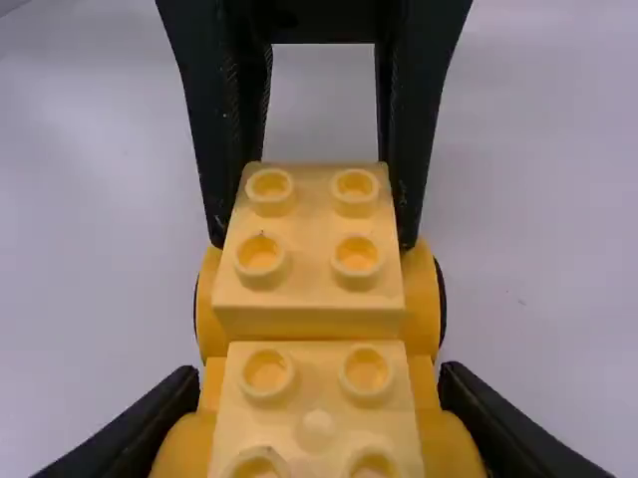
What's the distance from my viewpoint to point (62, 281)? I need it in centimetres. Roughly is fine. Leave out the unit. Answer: 13
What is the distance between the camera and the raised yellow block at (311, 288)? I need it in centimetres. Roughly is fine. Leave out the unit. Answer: 7
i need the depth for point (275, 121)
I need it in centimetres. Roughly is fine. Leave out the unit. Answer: 19
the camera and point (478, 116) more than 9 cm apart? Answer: yes
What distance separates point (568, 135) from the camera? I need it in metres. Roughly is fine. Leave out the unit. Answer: 0.18
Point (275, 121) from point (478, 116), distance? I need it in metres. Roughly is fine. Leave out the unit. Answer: 0.10
